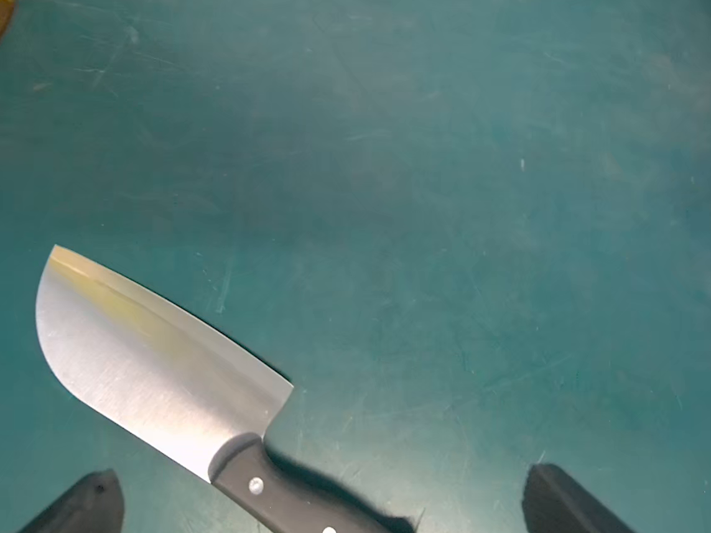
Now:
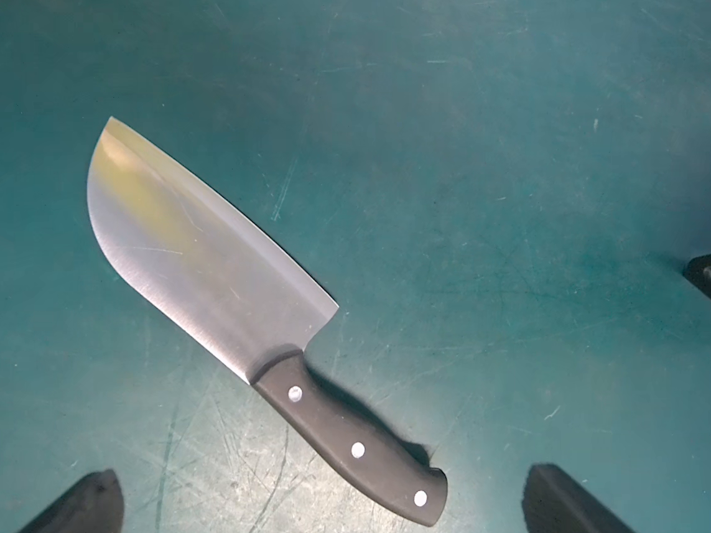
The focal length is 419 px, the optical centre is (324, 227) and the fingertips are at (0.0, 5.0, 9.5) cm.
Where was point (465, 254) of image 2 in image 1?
[415, 311]
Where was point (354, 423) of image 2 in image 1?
[322, 507]
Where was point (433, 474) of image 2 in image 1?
out of view
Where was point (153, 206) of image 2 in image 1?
[101, 320]
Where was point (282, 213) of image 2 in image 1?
[227, 304]
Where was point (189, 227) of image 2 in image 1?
[136, 335]
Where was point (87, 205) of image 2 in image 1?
[37, 331]
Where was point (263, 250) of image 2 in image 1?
[211, 344]
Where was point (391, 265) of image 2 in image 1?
[342, 335]
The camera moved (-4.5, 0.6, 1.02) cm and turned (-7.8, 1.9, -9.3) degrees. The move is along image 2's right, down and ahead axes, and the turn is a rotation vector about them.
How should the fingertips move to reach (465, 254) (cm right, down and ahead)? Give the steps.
Match in image 1: (415, 311)
Lens distortion: small
Corrected for the turn = (415, 311) rotated by (7.8, -1.9, 9.3) degrees = (389, 265)
Shift in x = 389 - 465 = -76 px
Pixels from centre = 389 - 324 = 65 px
Depth = (focal length * move right - pixels from centre * move ahead) / shift = (419 * (-4.5) - 65 * 1.02) / (-76) = (-1885.5 - 66.3) / (-76) = -1951.8 / (-76) = 25.7 cm
Right of the camera ~ 8.7 cm
Down from the camera ~ 1.5 cm
From the fingertips = (right, down, depth) - fingertips = (8.7, 1.5, 25.7) - (0.0, 5.0, 9.5) = (8.7, -3.5, 16.2) cm
Between the fingers? no
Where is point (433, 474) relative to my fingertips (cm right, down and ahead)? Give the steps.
Match in image 1: out of view, so can't triangulate
Estimated depth ~ 24.1 cm
Right of the camera ~ 6.3 cm
Down from the camera ~ 13.3 cm
From the fingertips = (right, down, depth) - fingertips = (6.3, 13.3, 24.1) - (0.0, 5.0, 9.5) = (6.3, 8.3, 14.6) cm
Between the fingers? no
